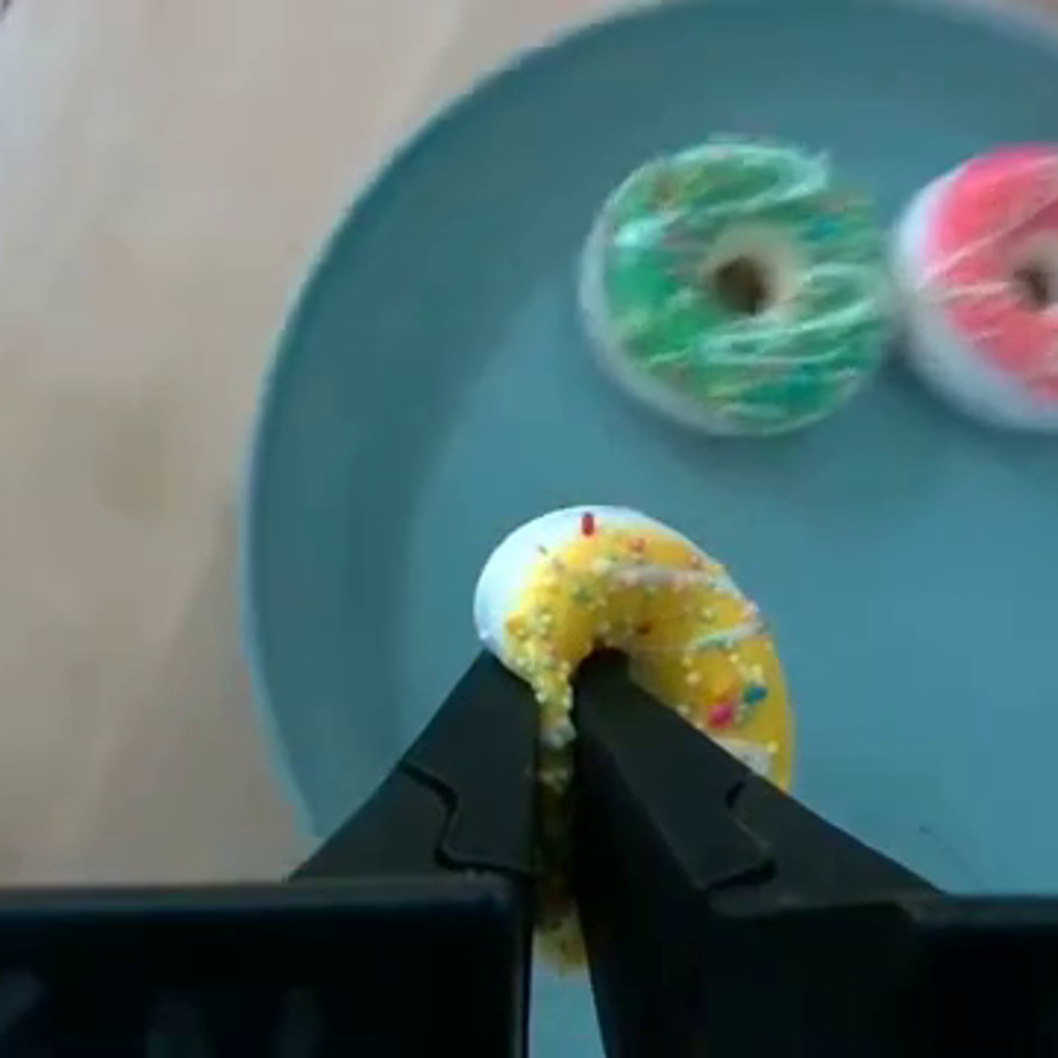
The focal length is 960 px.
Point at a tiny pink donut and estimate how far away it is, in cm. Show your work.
Pixel: (1044, 260)
Endpoints: (1050, 145), (1050, 427)
Size in pixels = 427 - 145 = 282 px
True size: about 4.7 cm
Distance from the camera = focal length * true size / size in pixels = 960 * 4.7 / 282 = 16.0 cm
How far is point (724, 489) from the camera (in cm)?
16.0
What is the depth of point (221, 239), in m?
0.166
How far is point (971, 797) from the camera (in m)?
0.153
